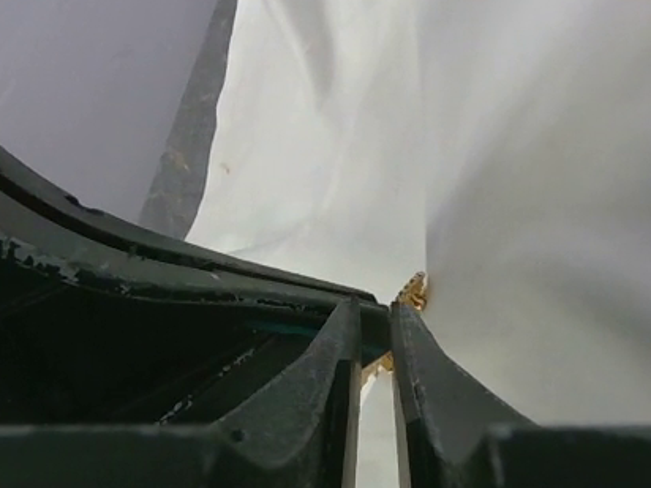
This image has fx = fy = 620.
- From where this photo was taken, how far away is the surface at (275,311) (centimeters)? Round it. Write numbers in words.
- fourteen centimetres
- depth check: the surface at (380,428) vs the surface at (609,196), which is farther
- the surface at (380,428)
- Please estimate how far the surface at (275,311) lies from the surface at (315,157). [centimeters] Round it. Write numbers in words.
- fourteen centimetres
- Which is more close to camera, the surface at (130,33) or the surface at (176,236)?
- the surface at (176,236)
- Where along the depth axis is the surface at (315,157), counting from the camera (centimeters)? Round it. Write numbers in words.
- twenty-seven centimetres
